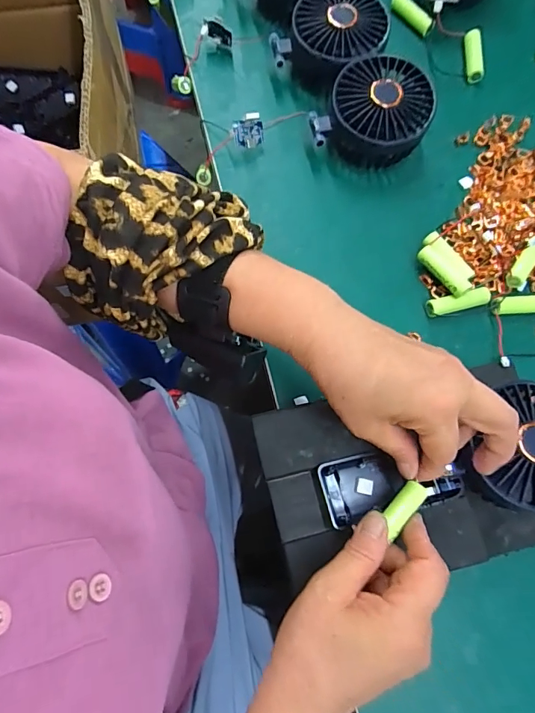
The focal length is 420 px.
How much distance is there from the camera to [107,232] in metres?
0.248

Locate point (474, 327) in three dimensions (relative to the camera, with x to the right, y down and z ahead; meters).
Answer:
(0.171, -0.023, 0.365)

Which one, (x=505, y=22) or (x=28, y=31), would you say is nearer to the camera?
(x=505, y=22)

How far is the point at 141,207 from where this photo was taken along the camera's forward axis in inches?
10.05

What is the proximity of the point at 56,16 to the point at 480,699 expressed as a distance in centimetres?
80.3

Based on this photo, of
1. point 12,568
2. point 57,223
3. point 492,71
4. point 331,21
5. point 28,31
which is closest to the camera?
point 12,568

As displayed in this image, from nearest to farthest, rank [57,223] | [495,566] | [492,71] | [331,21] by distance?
[57,223], [495,566], [331,21], [492,71]

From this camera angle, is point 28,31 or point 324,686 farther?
point 28,31

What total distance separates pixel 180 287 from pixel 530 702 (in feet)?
1.208

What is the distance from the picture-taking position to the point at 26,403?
18.0 centimetres

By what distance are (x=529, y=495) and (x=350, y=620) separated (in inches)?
5.81

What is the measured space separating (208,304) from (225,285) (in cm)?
1.6

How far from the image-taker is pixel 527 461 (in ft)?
0.935

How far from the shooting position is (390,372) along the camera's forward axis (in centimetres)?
23.9

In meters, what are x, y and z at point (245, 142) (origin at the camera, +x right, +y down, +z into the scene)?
(-0.022, -0.192, 0.391)

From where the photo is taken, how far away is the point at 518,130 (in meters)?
0.414

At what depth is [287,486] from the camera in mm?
307

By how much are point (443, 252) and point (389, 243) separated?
4.6cm

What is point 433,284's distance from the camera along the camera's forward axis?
0.371 m

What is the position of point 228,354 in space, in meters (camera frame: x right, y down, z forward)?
(-0.028, -0.001, 0.295)

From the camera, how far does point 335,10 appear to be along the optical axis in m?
0.390

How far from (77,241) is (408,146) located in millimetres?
288

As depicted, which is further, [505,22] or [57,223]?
[505,22]
